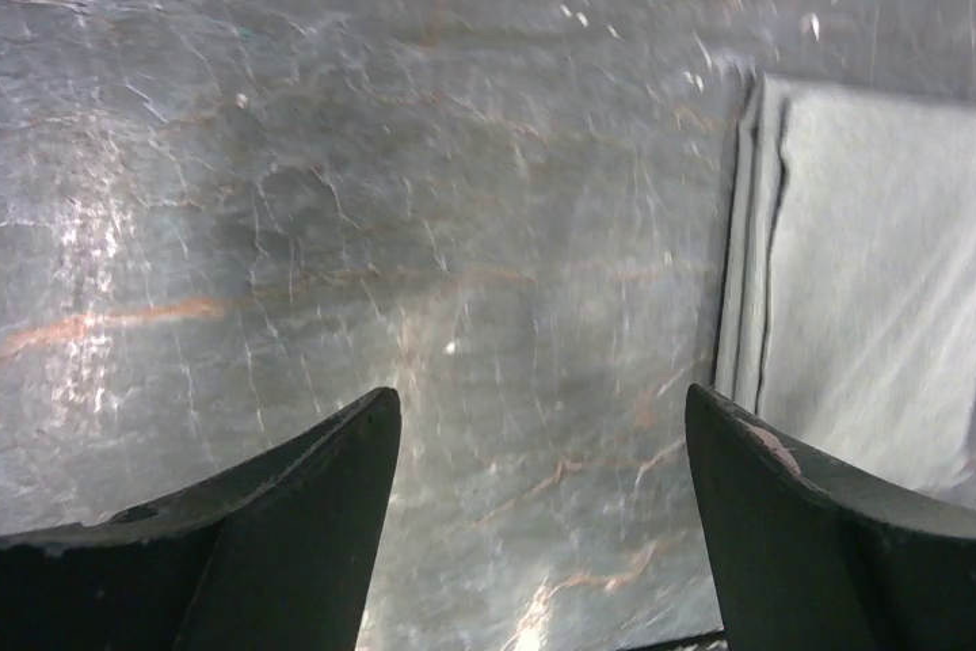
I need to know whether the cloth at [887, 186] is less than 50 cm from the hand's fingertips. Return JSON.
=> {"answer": true}
